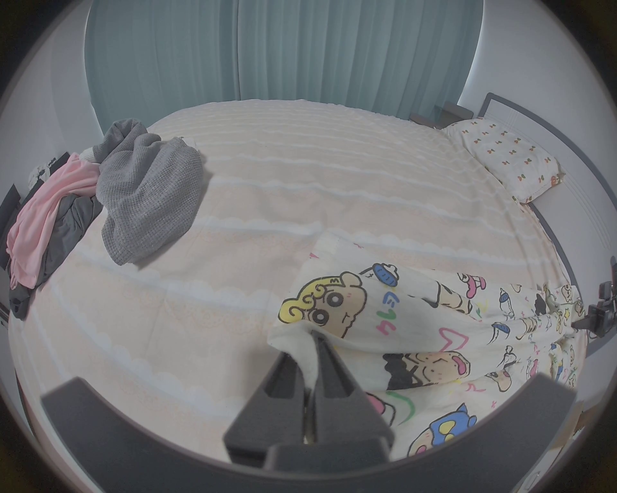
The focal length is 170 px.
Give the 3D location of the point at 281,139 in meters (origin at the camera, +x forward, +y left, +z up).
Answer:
(0.318, 0.056, 0.229)

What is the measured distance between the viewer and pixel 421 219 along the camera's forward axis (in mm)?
192

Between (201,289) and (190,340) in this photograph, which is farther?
(201,289)

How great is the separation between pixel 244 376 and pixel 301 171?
0.25m

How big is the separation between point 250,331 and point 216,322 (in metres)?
0.03

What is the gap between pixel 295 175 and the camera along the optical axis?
0.748ft

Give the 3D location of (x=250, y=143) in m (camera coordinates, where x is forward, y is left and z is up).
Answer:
(0.298, 0.116, 0.210)

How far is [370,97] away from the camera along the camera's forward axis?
0.90 m

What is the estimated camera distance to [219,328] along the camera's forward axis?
0.11m

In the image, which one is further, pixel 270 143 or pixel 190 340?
pixel 270 143

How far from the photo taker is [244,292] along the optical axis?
0.12 meters

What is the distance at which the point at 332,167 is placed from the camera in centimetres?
25.2

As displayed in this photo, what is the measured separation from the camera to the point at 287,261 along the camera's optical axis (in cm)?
14.3

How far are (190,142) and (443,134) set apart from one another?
3.939 feet

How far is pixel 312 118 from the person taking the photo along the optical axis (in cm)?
46.0

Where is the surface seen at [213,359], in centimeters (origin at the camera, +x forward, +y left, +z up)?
(9.2, 6.5, -7.8)

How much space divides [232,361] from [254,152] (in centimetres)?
31.1

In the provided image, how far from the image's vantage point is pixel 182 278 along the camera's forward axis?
125 millimetres

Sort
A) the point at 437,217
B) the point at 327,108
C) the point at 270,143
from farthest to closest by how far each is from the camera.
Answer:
the point at 327,108
the point at 270,143
the point at 437,217

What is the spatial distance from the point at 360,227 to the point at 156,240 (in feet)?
0.68

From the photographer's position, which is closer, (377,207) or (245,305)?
(245,305)

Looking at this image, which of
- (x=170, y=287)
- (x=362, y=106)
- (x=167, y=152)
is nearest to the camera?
(x=170, y=287)

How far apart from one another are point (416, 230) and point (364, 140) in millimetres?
307
